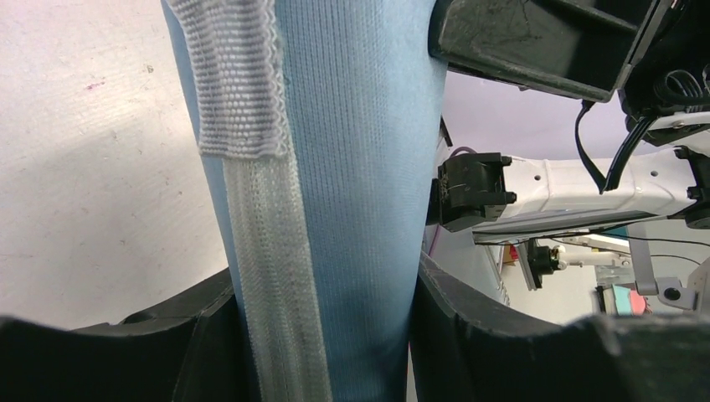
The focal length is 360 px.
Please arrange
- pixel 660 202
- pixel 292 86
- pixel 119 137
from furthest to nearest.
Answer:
pixel 660 202, pixel 119 137, pixel 292 86

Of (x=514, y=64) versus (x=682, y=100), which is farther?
(x=682, y=100)

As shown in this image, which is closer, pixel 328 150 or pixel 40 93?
pixel 328 150

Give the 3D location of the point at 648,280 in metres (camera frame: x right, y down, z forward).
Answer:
(0.564, 0.144, 0.683)

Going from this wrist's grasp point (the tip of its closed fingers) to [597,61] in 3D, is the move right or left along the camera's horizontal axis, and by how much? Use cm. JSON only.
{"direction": "right", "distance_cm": 8.9}

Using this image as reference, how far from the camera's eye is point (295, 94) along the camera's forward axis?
65 millimetres

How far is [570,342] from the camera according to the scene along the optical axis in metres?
0.032

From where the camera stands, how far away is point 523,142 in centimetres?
69.7

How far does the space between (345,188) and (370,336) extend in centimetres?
3.6

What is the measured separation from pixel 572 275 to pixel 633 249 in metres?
1.975

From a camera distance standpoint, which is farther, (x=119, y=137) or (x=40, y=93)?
(x=119, y=137)

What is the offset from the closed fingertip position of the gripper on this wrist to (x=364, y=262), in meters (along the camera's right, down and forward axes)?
(0.008, -0.004, -0.070)

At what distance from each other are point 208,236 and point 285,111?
0.227 m

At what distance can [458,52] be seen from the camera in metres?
0.094

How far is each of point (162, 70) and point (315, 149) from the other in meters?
0.246

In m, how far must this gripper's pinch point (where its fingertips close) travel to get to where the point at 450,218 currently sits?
0.313

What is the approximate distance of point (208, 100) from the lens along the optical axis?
6.5cm

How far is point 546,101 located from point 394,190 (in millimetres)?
681

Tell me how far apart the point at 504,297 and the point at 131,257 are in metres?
0.946

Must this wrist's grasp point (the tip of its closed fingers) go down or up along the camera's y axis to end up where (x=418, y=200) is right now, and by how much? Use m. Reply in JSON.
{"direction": "up", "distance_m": 0.018}

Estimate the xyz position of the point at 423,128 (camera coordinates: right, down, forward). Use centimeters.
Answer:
(1.7, -1.9, 8.7)

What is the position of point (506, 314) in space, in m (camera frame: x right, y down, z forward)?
(0.031, 0.022, 0.072)

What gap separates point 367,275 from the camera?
0.080 m

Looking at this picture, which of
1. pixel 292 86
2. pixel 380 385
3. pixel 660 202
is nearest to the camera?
pixel 292 86

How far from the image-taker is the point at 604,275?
2.408 meters

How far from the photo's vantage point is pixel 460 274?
701mm

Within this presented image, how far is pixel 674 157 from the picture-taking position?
1.281 ft
